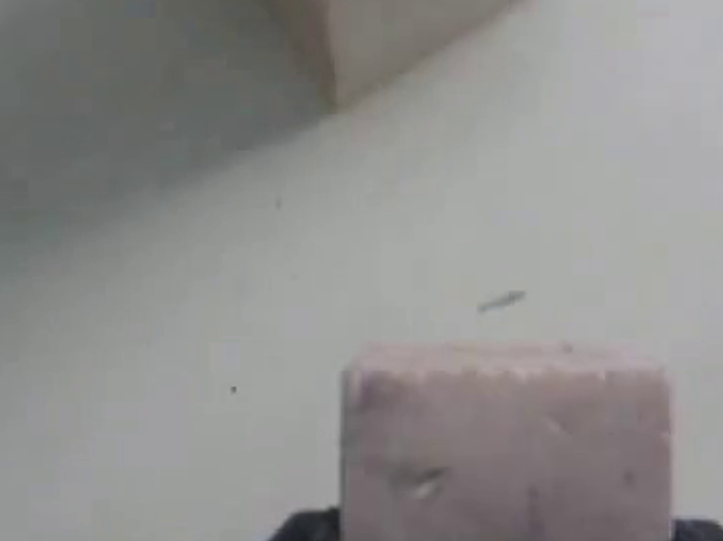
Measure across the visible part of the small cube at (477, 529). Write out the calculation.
True size ≈ 3.6 cm
Edge pixels: (343, 529), (669, 529)
Size in the image = 669 − 343 = 326 px
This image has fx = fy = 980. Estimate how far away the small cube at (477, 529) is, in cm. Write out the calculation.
Distance from the camera = focal length × true size ÷ size in the image = 980 × 3.6 ÷ 326 = 10.8 cm
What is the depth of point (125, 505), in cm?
25.8
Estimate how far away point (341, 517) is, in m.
0.108
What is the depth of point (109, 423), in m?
0.260
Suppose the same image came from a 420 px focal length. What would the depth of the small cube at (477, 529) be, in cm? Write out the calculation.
Distance from the camera = focal length × true size ÷ size in the image = 420 × 3.6 ÷ 326 = 4.6 cm
